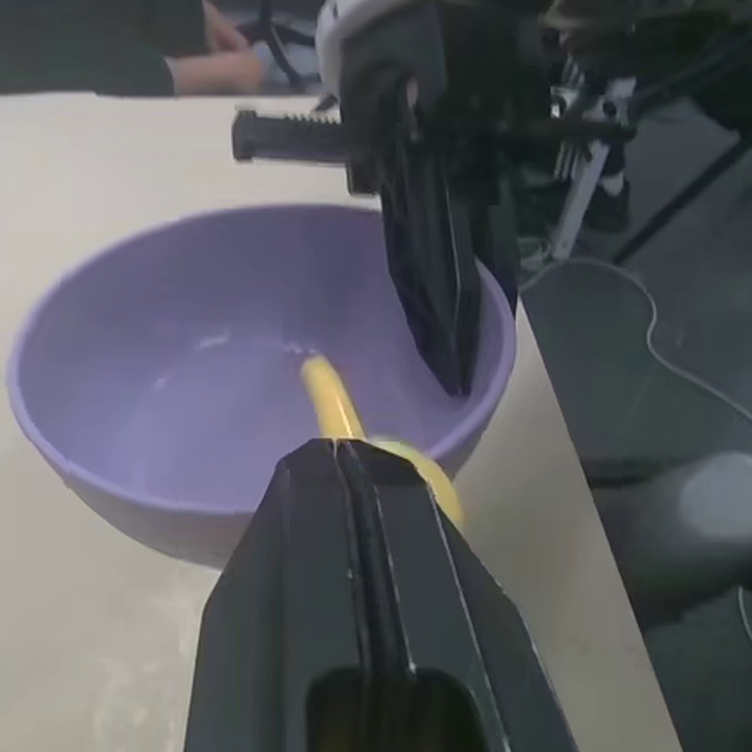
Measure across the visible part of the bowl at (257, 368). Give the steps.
Real span ≈ 13.0 cm
Opposite edges: (40, 452), (492, 278)
Span in the image = sqrt((492 - 40)^2 + (452 - 278)^2) = 484 px
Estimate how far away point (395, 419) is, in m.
0.21
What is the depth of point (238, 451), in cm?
21.3
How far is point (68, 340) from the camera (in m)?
0.21
